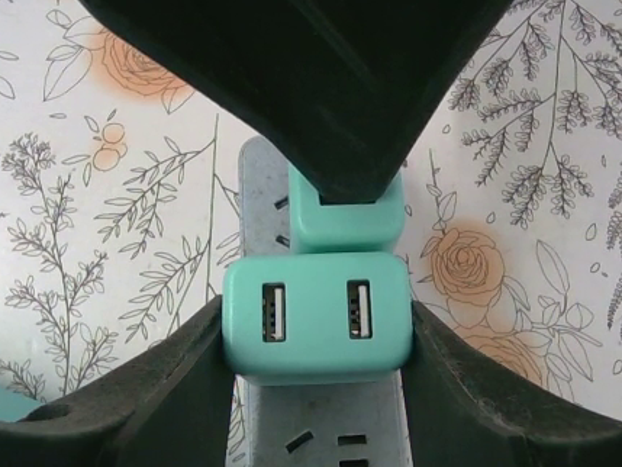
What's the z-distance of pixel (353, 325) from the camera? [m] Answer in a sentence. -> The range from the camera to pixel (353, 325) is 0.117 meters.
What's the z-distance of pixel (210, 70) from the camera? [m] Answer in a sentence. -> The range from the camera to pixel (210, 70) is 0.091 meters.
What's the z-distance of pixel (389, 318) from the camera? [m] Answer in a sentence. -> The range from the camera to pixel (389, 318) is 0.117 meters.
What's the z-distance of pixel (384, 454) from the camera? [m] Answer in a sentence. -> The range from the camera to pixel (384, 454) is 0.154 meters.
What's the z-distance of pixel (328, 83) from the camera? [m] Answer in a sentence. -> The range from the camera to pixel (328, 83) is 0.097 meters.
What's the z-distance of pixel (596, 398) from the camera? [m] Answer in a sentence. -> The range from the camera to pixel (596, 398) is 0.187 meters.
